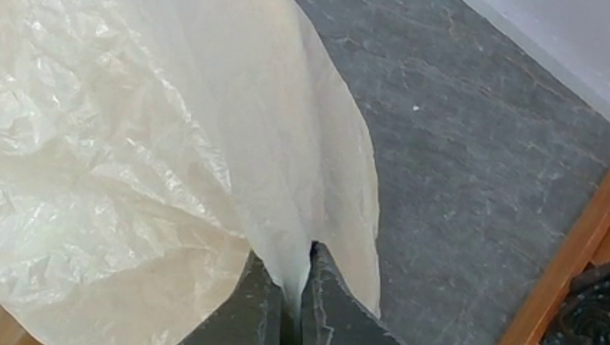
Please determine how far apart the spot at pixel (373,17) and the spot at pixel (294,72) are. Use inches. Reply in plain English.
Measured in 3D, the distance from the spot at pixel (373,17) to the spot at pixel (294,72) is 16.5 inches.

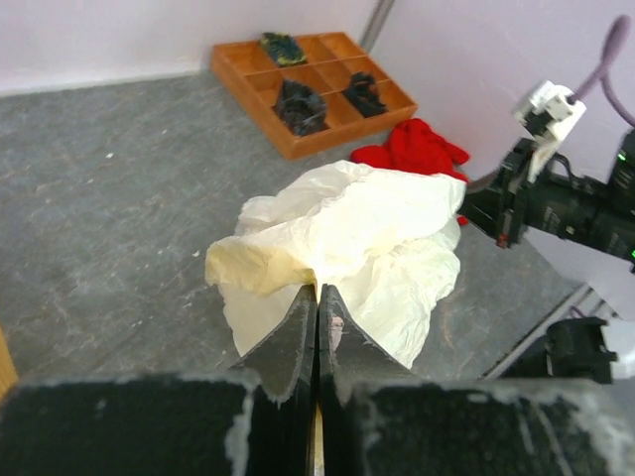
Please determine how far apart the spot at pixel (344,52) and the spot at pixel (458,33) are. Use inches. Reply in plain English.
Measured in 3D, the distance from the spot at pixel (344,52) to the spot at pixel (458,33) is 9.7 inches.

